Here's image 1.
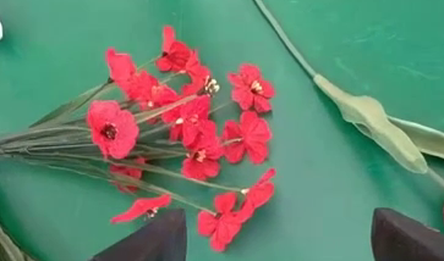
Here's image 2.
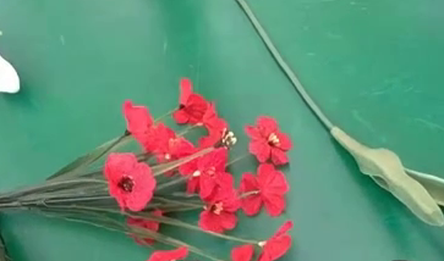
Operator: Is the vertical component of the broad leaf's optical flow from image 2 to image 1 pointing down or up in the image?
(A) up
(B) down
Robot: (A) up
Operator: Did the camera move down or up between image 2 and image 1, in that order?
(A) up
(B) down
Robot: (B) down
